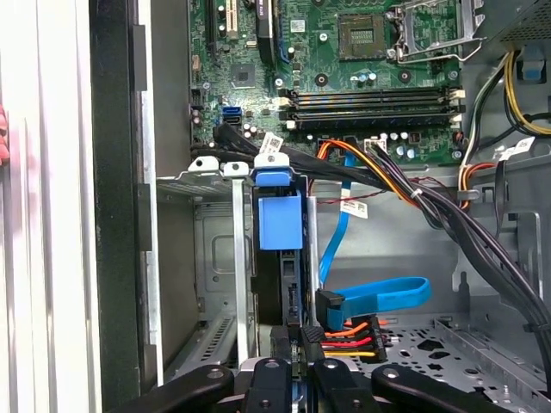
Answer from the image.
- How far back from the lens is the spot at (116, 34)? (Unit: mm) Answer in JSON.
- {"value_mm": 157}
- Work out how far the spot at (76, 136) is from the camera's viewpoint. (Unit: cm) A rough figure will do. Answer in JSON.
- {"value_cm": 34}
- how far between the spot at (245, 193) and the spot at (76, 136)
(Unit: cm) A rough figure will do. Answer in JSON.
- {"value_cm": 25}
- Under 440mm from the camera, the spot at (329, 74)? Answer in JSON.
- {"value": true}
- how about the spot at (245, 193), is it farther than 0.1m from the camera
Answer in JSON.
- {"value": true}
